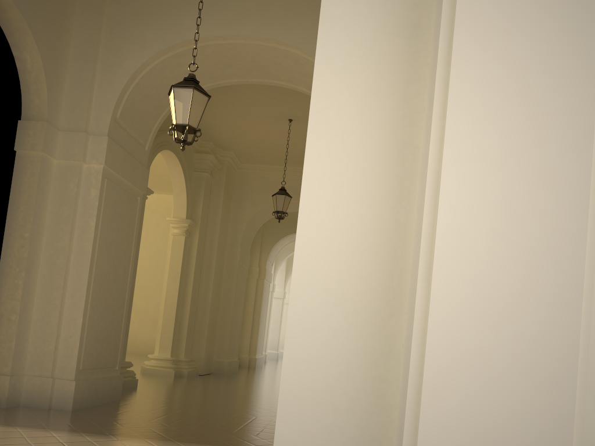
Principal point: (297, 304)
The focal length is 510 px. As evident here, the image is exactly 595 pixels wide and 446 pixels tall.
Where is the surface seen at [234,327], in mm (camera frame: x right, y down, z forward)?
(-2008, 736, 16204)

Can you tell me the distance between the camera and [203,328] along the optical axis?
14809 mm

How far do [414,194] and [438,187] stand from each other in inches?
14.7

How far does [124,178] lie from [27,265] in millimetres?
2018

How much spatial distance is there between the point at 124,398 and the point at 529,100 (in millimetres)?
8252

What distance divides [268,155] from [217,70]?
6.61 metres

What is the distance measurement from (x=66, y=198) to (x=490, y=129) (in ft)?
22.4

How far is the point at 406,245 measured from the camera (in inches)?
93.4

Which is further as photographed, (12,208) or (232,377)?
(232,377)

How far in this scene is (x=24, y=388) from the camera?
283 inches

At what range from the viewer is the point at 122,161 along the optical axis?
7.94 meters

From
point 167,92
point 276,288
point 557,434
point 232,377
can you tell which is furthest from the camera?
point 276,288

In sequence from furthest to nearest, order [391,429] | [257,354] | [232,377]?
[257,354] → [232,377] → [391,429]

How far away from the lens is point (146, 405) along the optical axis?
8.40 m

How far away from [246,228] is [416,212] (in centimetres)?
1411

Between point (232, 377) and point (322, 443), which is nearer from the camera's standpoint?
point (322, 443)

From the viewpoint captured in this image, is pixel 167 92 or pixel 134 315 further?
pixel 134 315

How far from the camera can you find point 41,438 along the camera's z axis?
5.44 meters

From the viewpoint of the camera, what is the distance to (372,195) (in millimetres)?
2410

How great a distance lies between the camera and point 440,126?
2035 millimetres

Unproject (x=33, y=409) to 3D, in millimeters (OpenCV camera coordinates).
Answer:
(-3618, 1450, 6986)

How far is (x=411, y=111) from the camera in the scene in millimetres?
2421

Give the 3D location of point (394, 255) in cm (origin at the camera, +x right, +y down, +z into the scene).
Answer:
(45, -23, 238)
